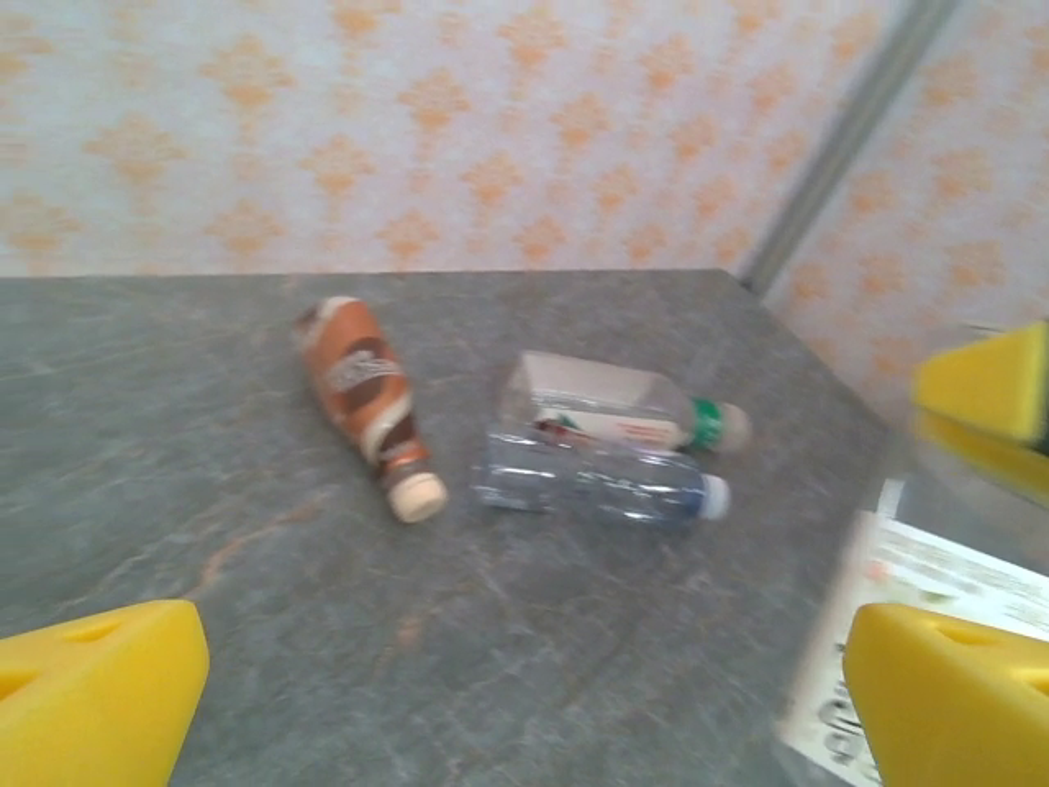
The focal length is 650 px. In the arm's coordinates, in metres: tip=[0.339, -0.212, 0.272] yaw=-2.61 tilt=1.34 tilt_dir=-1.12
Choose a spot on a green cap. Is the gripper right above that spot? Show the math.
Green cap: pixel (707, 425)
Going straight down, the gripper lands: below the image
Offset right in the image ≈ 0.220 m
Offset up in the image ≈ 0.327 m
Image right, in the arm's axes = (cos(yaw), sin(yaw)) = (cos(-2.61), sin(-2.61)) = (-0.862, -0.507)
Image up, in the arm's axes = (-sin(yaw), cos(yaw)) = (0.507, -0.862)
Move = offset right × image right + offset up × image up = 0.220 × (-0.862, -0.507) + 0.327 × (0.507, -0.862) = (-0.024, -0.393) m
New position = tip + move = (0.339, -0.212) + (-0.024, -0.393) = (0.315, -0.605) m
Distance to move = √((-0.024)² + (-0.393)²) = 0.394 m
Lined up (within 0.02 m)? 0.394 ≥ 0.02, so no
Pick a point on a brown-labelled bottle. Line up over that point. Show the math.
Brown-labelled bottle: pixel (364, 394)
Going straight down, the gripper lands: below the image
Offset right in the image ≈ -0.041 m
Offset up in the image ≈ 0.268 m
Image right, in the arm's axes = (cos(yaw), sin(yaw)) = (cos(-2.61), sin(-2.61)) = (-0.862, -0.507)
Image up, in the arm's axes = (-sin(yaw), cos(yaw)) = (0.507, -0.862)
Move = offset right × image right + offset up × image up = -0.041 × (-0.862, -0.507) + 0.268 × (0.507, -0.862) = (0.171, -0.210) m
New position = tip + move = (0.339, -0.212) + (0.171, -0.210) = (0.510, -0.422) m
Distance to move = √(0.171² + (-0.210)²) = 0.271 m
Lined up already (within 0.02 m)? 0.271 ≥ 0.02, so no
